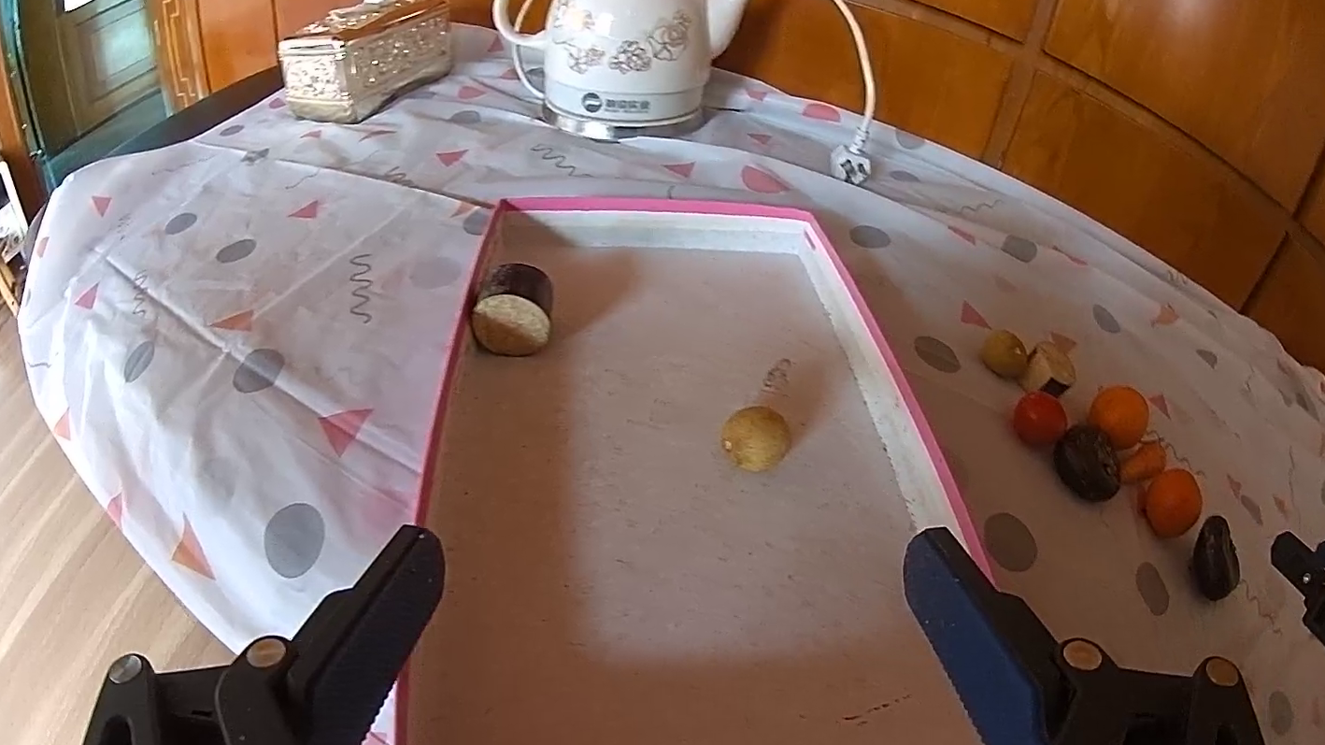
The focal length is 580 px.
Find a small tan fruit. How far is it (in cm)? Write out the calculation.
Position in the image: (758, 436)
Opposite edges: (733, 461), (779, 414)
Span in the image = √((779 − 733)² + (461 − 414)²) = 66 px
Real span ≈ 2.5 cm
Depth = focal length × real span ÷ span in the image = 580 × 2.5 ÷ 66 = 22.0 cm
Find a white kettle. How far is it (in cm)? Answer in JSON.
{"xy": [633, 35], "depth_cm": 39.4}
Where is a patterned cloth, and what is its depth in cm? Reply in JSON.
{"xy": [238, 318], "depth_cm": 25.2}
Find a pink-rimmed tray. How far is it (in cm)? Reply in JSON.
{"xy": [664, 635], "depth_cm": 17.1}
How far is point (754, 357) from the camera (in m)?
0.271
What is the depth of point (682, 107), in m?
0.458
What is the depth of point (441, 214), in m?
0.342
